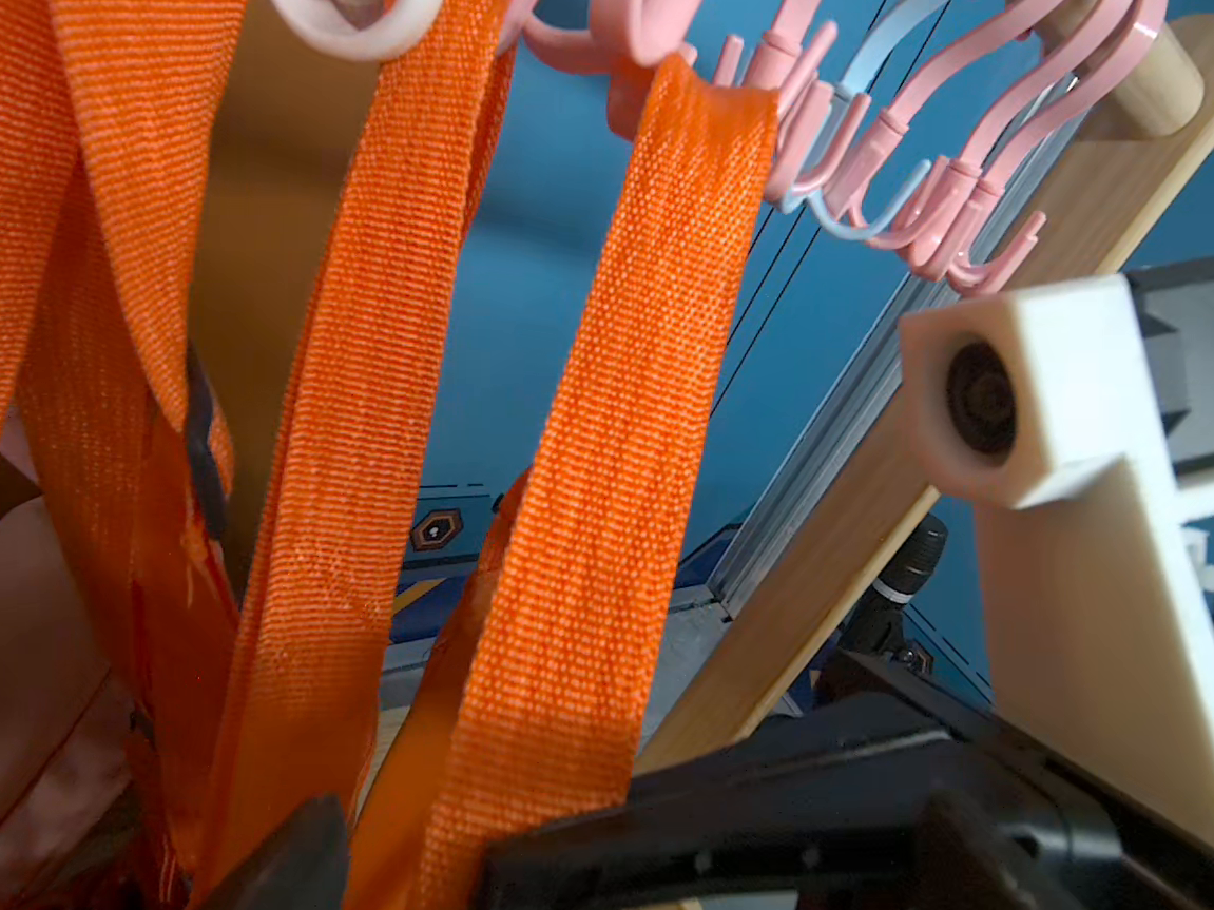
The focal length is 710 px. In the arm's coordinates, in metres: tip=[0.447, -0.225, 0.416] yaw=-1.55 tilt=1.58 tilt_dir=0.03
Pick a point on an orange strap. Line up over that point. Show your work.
Orange strap: at (367, 370)
Going straight down, the gripper lands at: (609, 874)
Offset right in the image ~ -0.064 m
Offset up in the image ~ 0.066 m
Image right, in the arm's axes = (cos(yaw), sin(yaw)) = (cos(-1.55), sin(-1.55)) = (0.021, -1.000)
Image up, in the arm's axes = (-sin(yaw), cos(yaw)) = (1.000, 0.021)
Move = offset right * image right + offset up * image up = -0.064 * (0.021, -1.000) + 0.066 * (1.000, 0.021) = (0.065, 0.065) m
New position = tip + move = (0.447, -0.225) + (0.065, 0.065) = (0.512, -0.160) m
Length of the move = sqrt(0.065**2 + 0.065**2) = 0.092 m
Lined up to begin with (within 0.02 m)? 0.092 >= 0.02, so no
